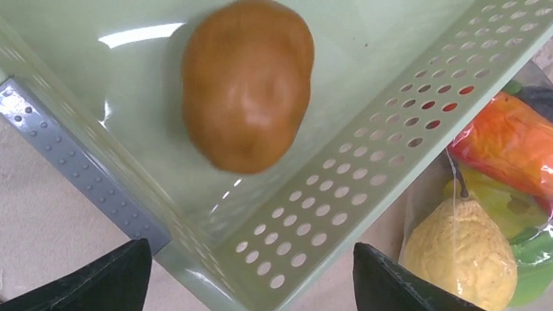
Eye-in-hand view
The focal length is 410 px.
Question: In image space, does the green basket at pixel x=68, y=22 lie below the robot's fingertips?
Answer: no

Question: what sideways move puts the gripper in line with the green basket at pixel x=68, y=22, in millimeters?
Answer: left: 94

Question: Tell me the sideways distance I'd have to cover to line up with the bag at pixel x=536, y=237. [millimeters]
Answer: right: 163

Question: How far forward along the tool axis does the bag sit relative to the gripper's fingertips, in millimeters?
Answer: 55

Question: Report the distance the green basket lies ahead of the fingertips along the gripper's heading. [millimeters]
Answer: 114

